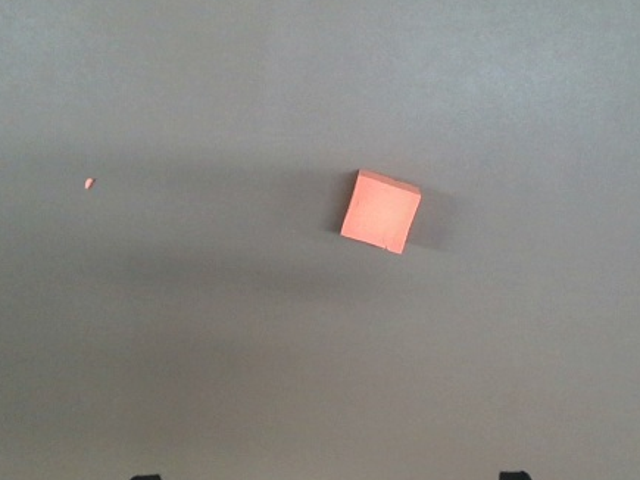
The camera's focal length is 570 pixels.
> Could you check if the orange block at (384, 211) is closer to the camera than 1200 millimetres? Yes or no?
yes
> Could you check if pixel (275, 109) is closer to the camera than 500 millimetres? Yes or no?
no
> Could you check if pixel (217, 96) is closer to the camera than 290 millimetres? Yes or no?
no
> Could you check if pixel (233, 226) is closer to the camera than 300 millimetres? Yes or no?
no
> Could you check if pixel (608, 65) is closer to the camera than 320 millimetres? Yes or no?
no
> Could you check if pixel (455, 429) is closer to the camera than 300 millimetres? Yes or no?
no
